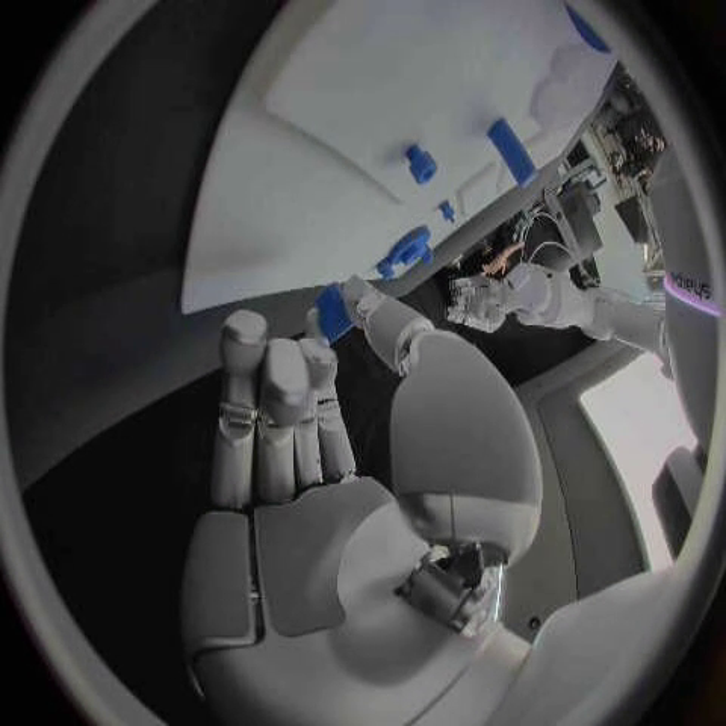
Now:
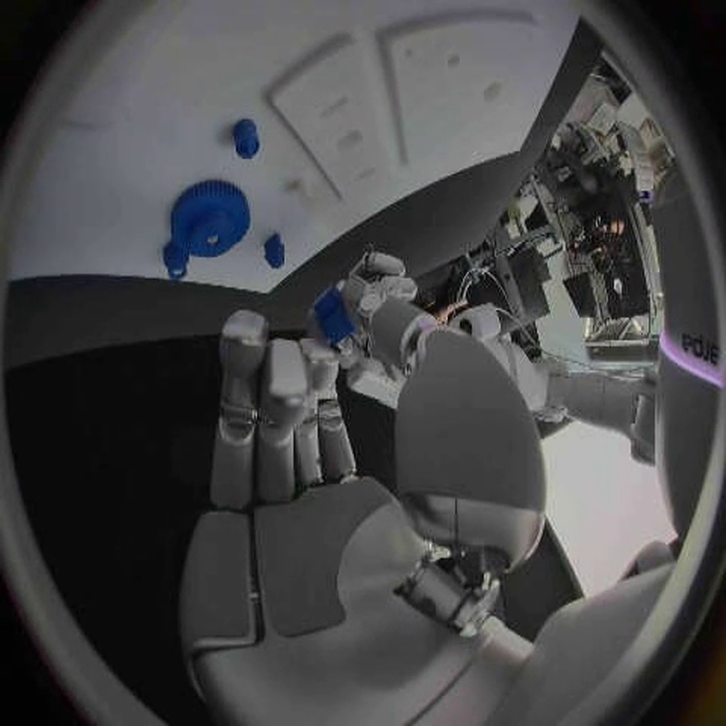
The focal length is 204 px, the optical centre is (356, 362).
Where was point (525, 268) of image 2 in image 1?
[575, 204]
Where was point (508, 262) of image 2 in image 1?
[558, 200]
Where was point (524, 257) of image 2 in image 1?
[572, 193]
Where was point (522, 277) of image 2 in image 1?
[573, 213]
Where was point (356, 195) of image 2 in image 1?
[470, 213]
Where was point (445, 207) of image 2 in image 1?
[512, 196]
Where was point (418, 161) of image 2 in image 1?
[504, 188]
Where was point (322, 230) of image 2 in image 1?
[446, 233]
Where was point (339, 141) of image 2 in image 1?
[476, 198]
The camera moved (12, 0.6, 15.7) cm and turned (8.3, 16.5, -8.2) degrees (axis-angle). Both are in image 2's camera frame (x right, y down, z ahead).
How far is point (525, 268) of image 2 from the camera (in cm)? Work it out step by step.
Match in image 1: (575, 204)
Lens distortion: too large to triangulate
Depth ≈ 100.5 cm
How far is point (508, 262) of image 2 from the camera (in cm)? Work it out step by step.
Match in image 1: (558, 200)
Lens distortion: too large to triangulate
Depth ≈ 106.7 cm
